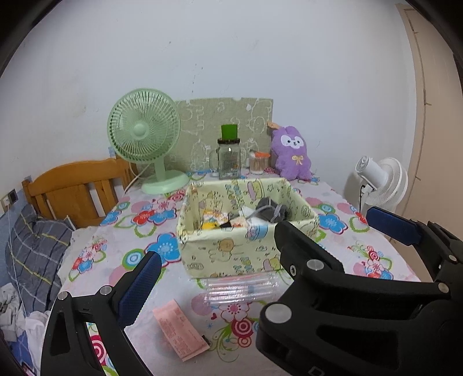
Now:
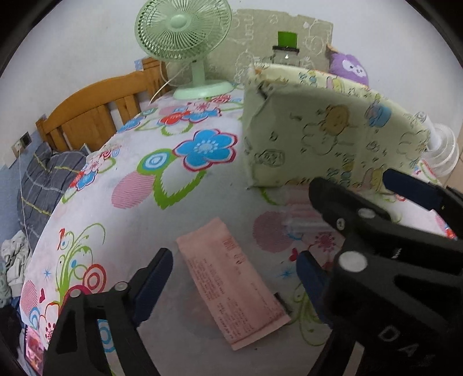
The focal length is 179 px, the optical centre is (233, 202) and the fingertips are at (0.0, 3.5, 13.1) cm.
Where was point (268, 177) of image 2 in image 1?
[198, 274]
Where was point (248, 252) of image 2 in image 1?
[187, 315]
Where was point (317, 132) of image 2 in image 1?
[217, 252]
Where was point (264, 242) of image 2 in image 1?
[197, 310]
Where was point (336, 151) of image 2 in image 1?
[233, 257]
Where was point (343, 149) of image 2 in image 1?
[237, 256]
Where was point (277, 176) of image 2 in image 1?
[203, 273]
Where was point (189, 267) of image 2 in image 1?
[159, 323]
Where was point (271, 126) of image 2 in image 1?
[190, 253]
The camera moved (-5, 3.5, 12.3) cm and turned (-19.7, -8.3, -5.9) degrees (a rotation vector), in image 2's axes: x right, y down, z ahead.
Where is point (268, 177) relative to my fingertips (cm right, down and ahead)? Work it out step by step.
Same point in image 1: (198, 274)
Lens distortion: too large to triangulate
Estimated depth ≈ 15.2 cm
Right of the camera = (x − centre x) × depth ÷ focal length = (268 − 233) × 15.2 ÷ 179 = 3.0 cm
Down from the camera = (y − centre y) × depth ÷ focal length = (177 − 202) × 15.2 ÷ 179 = -2.1 cm
Offset = (right, down, depth) − fingertips = (3.0, -2.1, 15.2) − (0.0, 3.5, 13.1) = (3.0, -5.6, 2.1) cm
If I closed now, would that point be between the fingertips? no
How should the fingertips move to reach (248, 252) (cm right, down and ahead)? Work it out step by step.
Same point in image 1: (187, 315)
Lens distortion: too large to triangulate
Estimated depth ≈ 12.6 cm
Right of the camera = (x − centre x) × depth ÷ focal length = (248 − 233) × 12.6 ÷ 179 = 1.1 cm
Down from the camera = (y − centre y) × depth ÷ focal length = (252 − 202) × 12.6 ÷ 179 = 3.5 cm
Offset = (right, down, depth) − fingertips = (1.1, 3.5, 12.6) − (0.0, 3.5, 13.1) = (1.1, 0.0, -0.5) cm
If I closed now, would that point be between the fingertips? yes
